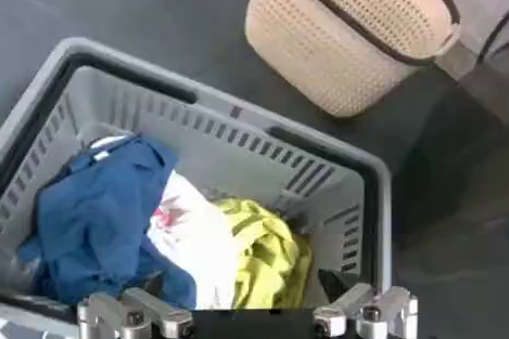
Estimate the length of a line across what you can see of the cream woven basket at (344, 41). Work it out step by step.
Physical span ~ 33.4 cm
Edges: (259, 54), (441, 54)
Apparent span = 441 - 259 = 182 px
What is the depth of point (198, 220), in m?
0.478
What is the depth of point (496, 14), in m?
0.795
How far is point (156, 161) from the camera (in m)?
0.482
